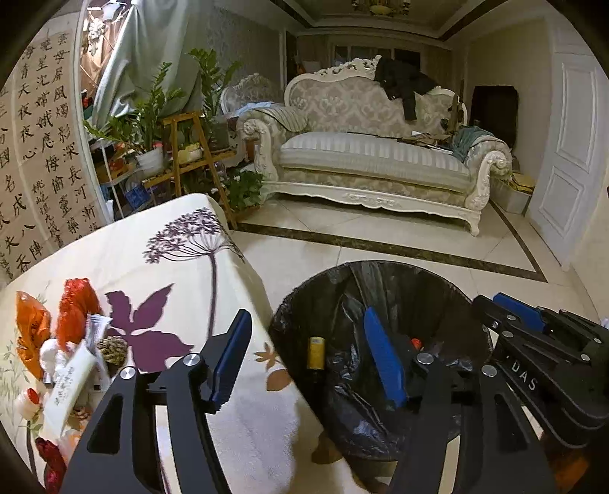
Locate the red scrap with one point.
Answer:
(417,344)

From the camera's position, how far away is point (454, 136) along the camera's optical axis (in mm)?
1358

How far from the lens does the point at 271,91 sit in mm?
3197

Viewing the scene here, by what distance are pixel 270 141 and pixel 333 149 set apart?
1.382 feet

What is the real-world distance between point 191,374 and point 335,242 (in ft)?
4.22

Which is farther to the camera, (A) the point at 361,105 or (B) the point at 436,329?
(A) the point at 361,105

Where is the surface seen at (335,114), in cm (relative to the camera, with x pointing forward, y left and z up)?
(172.4, -24.1, 120.9)

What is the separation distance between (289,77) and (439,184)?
169.08 inches

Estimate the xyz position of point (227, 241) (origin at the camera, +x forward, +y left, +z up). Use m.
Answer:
(0.268, 0.095, 0.016)

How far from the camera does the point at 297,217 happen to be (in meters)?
1.55

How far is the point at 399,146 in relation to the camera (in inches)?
50.75

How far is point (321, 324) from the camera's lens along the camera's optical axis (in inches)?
12.88

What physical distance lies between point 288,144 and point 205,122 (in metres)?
0.58

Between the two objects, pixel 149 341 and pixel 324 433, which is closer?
pixel 324 433

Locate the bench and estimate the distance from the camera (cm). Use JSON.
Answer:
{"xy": [183, 266], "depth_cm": 22.6}

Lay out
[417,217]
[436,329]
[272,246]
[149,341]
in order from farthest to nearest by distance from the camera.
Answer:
[417,217]
[272,246]
[436,329]
[149,341]

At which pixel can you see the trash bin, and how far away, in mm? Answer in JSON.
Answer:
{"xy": [381, 289], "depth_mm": 335}

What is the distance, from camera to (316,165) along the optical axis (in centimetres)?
141.1

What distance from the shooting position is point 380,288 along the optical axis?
33.5cm

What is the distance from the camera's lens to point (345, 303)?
1.084 ft
